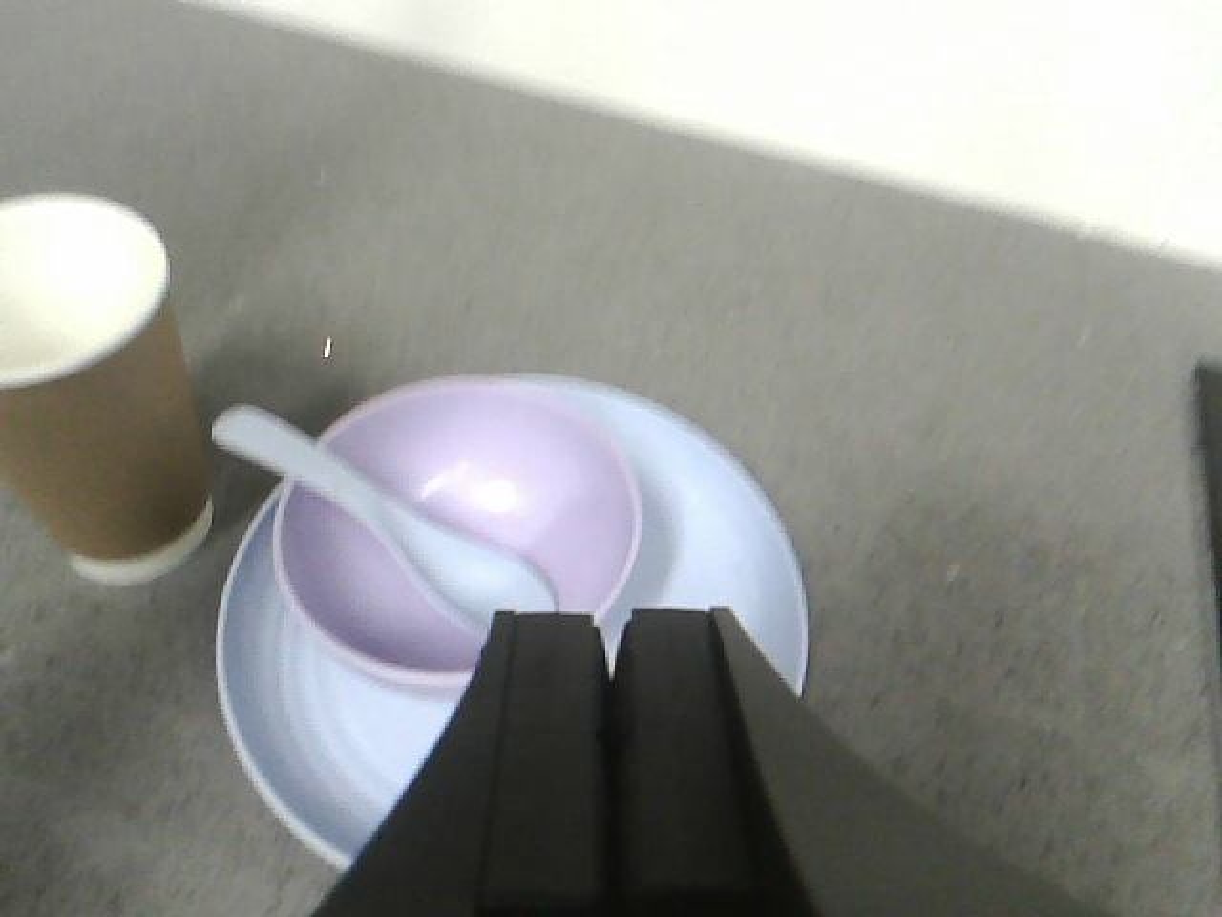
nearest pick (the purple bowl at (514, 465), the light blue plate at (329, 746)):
The light blue plate.
